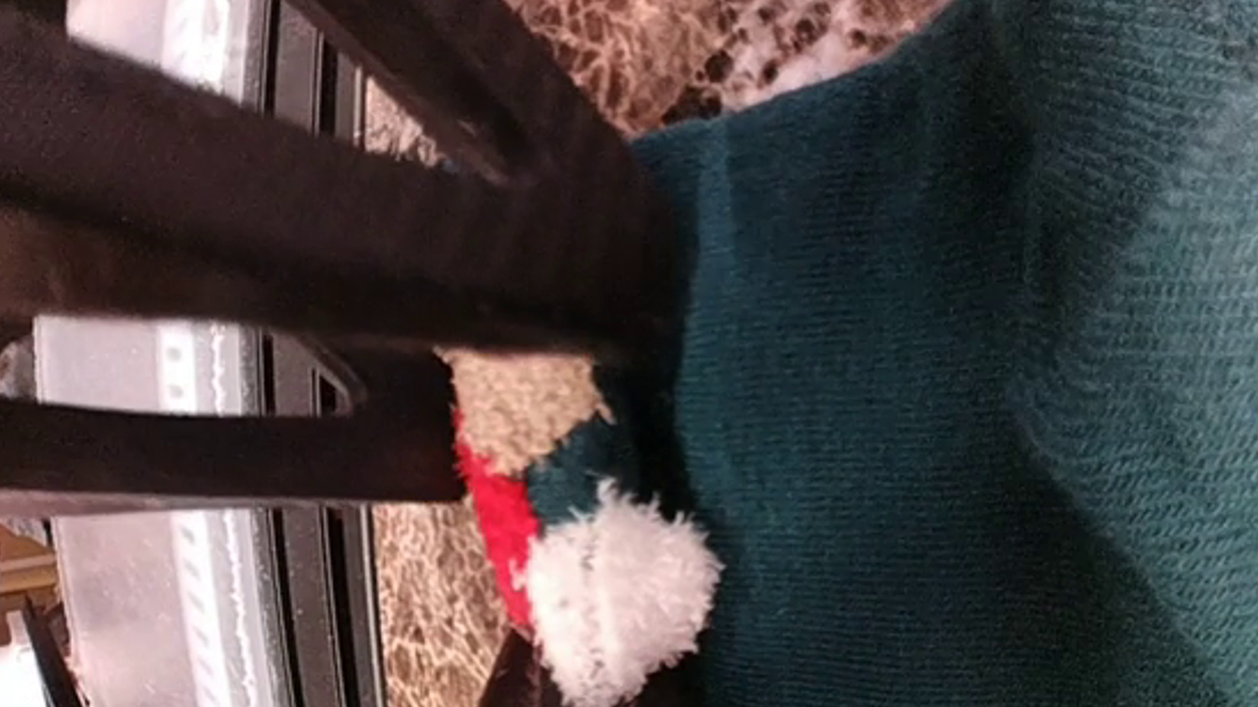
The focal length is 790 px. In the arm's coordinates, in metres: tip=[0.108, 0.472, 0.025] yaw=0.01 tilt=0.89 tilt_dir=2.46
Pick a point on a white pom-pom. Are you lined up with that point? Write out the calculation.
White pom-pom: at (618, 579)
Where the gripper would land, going straight down: (634, 652)
Offset right in the image ≈ 0.008 m (as if seen from straight overhead; perspective puts the point's pixel left of the landing spot)
Offset up in the image ≈ 0.014 m
Image right, in the arm's axes = (cos(yaw), sin(yaw)) = (cos(0.01), sin(0.01)) = (1.000, 0.010)
Image up, in the arm's axes = (-sin(yaw), cos(yaw)) = (-0.010, 1.000)
Move = offset right × image right + offset up × image up = 0.008 × (1.000, 0.010) + 0.014 × (-0.010, 1.000) = (0.008, 0.014) m
Target = tip + move = (0.108, 0.472) + (0.008, 0.014) = (0.116, 0.486) m
Length of the move = √(0.008² + 0.014²) = 0.016 m
Lined up (within 0.02 m)? 0.016 < 0.02, so yes
